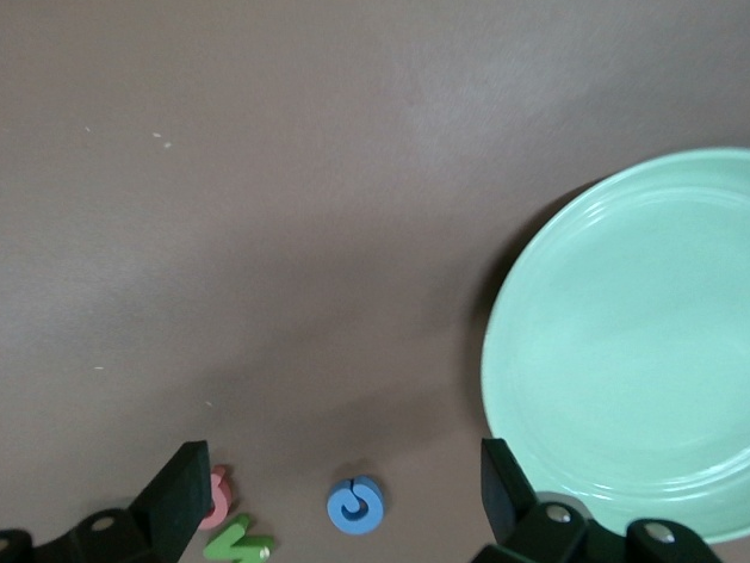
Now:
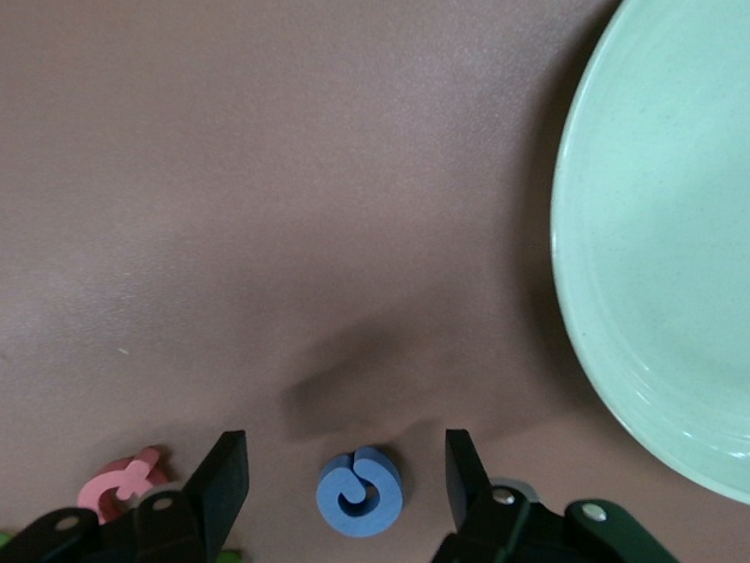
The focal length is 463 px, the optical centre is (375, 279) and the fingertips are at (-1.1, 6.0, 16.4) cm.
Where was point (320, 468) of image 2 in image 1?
[330, 488]
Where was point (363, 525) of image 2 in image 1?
[356, 526]
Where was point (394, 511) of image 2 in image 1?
[377, 518]
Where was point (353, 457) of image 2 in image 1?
[353, 482]
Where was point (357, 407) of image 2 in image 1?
[356, 449]
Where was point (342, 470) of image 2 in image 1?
[345, 490]
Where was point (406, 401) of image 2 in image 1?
[388, 446]
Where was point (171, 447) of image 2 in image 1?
[233, 466]
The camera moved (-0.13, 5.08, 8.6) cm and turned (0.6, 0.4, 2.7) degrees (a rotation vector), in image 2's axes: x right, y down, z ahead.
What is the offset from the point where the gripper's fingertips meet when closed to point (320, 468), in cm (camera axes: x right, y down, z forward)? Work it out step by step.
In image 1: (330, 488)
Lens distortion: small
With the camera's turn undone = (330, 488) rotated by (-0.6, -0.4, -2.7) degrees = (337, 496)
Parallax in y = 496 - 468 = 28 px
Pixels from centre = 496 - 279 = 217 px
Depth = (focal length * move down - pixels from centre * move ahead) / parallax = (463 * 5.08 - 217 * 8.6) / 28 = (2352.04 - 1866.2) / 28 = 485.84 / 28 = 17.4 cm
Right of the camera = (x - centre x) * depth / focal length = (320 - 375) * 17.4 / 463 = -2.1 cm
Down from the camera = (y - centre y) * depth / focal length = (468 - 279) * 17.4 / 463 = 7.1 cm
Offset = (right, down, depth) - fingertips = (-2.1, 7.1, 17.4) - (-1.1, 6.0, 16.4) = (-1.0, 1.1, 1.0) cm
Would the fingertips close on that exact spot? maybe
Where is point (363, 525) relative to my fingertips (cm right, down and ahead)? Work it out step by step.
In image 1: (356, 526)
Lens distortion: small
With the camera's turn undone = (356, 526) rotated by (-0.6, -0.4, -2.7) degrees = (364, 533)
Parallax in y = 533 - 525 = 8 px, too small to triangulate
Depth by eye ≈ 17.1 cm
Right of the camera = (x - centre x) * depth / focal length = (363 - 375) * 17.1 / 463 = -0.4 cm
Down from the camera = (y - centre y) * depth / focal length = (525 - 279) * 17.1 / 463 = 9.1 cm
Offset = (right, down, depth) - fingertips = (-0.4, 9.1, 17.1) - (-1.1, 6.0, 16.4) = (0.7, 3.1, 0.7) cm
Would the fingertips close on that exact spot? no
